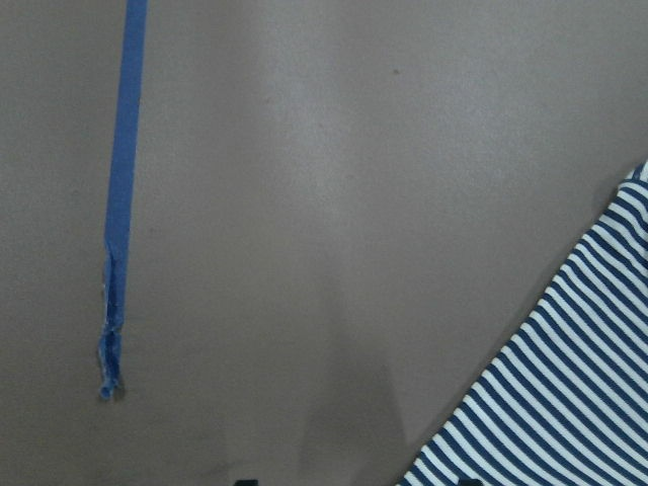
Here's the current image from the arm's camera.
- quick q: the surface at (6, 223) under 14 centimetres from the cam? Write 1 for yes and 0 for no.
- 0
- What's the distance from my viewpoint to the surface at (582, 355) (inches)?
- The depth is 7.5 inches.
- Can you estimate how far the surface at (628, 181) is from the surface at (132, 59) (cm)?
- I'd say 23.0 centimetres.
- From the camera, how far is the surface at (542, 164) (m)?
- Maybe 0.213 metres.
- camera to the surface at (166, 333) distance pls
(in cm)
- The surface at (166, 333) sits about 18.3 centimetres away.
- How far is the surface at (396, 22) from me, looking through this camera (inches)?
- Close to 9.0 inches.
